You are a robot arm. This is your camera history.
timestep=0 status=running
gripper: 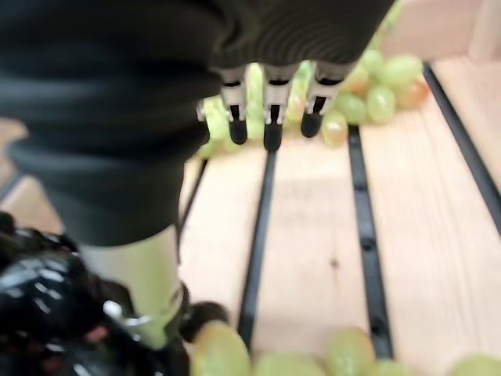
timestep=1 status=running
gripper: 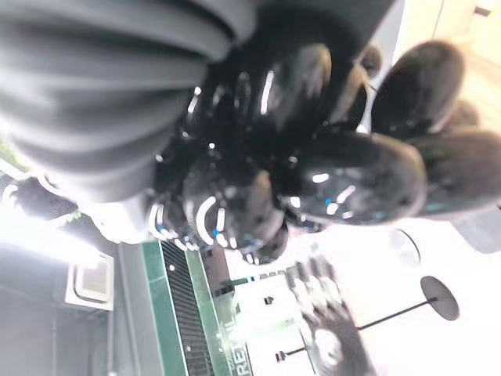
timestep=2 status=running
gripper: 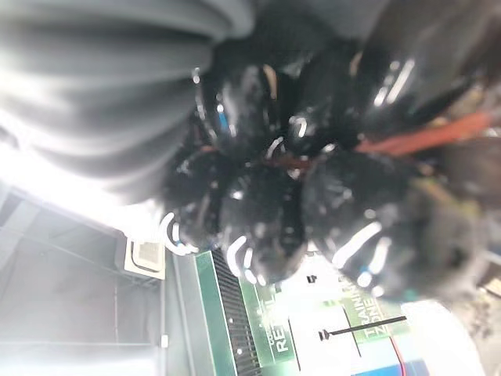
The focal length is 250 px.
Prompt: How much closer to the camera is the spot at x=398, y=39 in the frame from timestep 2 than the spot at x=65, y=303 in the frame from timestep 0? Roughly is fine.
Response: 4 centimeters

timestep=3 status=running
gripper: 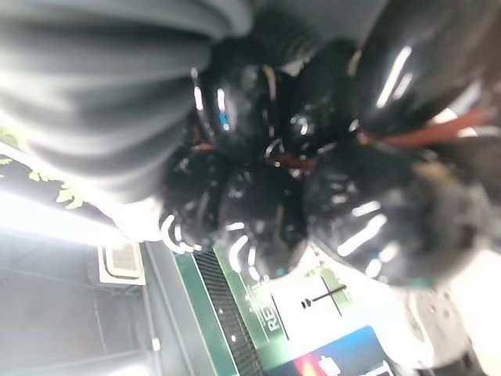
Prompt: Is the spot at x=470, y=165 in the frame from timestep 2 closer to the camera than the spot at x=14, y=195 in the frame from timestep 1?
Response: yes

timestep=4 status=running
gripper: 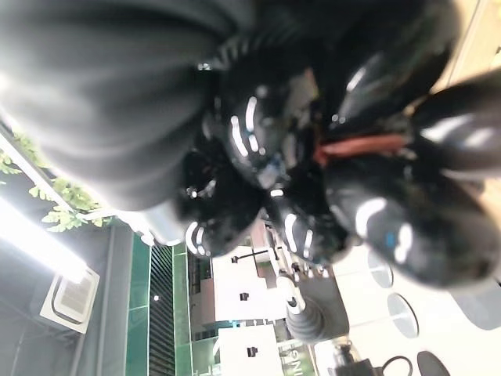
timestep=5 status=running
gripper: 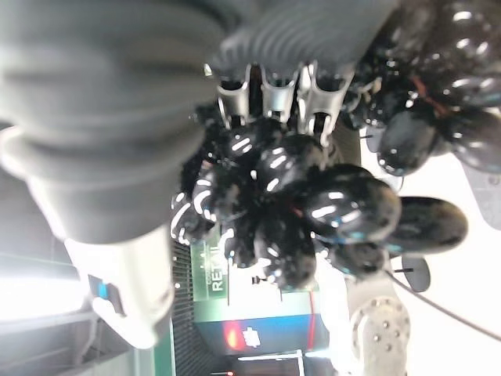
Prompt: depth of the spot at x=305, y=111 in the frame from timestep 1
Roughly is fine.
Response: 7 centimeters

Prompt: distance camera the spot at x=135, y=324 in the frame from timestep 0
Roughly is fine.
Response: 8 centimeters

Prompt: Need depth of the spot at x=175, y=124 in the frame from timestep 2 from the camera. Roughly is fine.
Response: 8 centimeters

